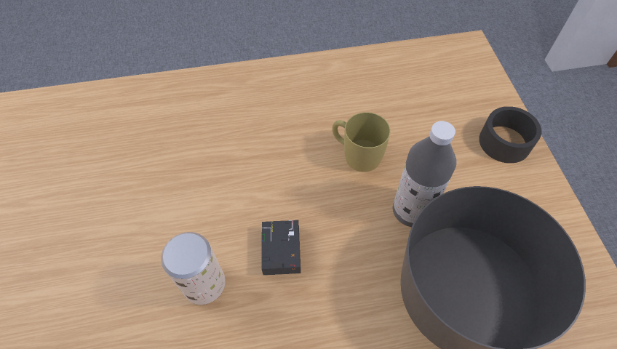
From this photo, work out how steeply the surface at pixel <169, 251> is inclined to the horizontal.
0°
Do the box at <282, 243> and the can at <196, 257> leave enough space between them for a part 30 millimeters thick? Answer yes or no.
yes
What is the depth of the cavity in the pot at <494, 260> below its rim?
112 millimeters
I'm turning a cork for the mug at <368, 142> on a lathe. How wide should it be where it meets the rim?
73 millimeters
